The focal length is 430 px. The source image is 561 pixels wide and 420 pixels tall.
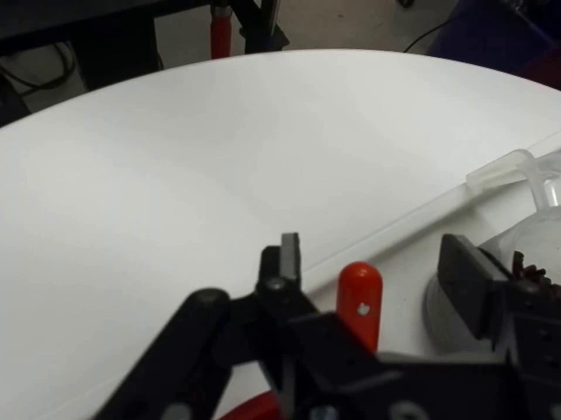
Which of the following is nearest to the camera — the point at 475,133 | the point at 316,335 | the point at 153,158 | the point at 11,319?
the point at 316,335

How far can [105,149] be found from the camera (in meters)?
0.258

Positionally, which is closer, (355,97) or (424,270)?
(424,270)

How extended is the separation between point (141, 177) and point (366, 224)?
14.2 centimetres

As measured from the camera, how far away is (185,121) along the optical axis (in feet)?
0.900

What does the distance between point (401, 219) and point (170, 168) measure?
14.2 cm

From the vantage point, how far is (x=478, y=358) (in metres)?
0.102

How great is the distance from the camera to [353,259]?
233 millimetres

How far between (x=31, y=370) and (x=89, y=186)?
100 mm

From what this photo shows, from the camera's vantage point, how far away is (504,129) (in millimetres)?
321

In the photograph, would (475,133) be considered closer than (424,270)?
No

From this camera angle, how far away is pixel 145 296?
23.4 cm

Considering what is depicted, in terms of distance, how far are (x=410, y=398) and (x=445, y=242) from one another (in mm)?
100

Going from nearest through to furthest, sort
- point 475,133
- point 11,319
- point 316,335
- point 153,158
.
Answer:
point 316,335 < point 11,319 < point 153,158 < point 475,133

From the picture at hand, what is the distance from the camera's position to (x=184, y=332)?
0.101 meters

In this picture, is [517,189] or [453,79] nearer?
[517,189]

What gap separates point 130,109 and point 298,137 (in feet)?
0.355

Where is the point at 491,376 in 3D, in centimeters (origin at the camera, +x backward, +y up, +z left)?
(-9.2, -3.6, -4.6)

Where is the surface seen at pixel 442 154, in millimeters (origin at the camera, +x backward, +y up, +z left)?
(-303, 40, -115)

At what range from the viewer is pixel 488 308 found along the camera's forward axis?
0.132 metres

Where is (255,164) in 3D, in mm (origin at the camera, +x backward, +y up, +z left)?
(-273, 29, 16)

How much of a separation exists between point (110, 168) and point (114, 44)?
0.646 ft

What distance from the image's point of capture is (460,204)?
26.0cm
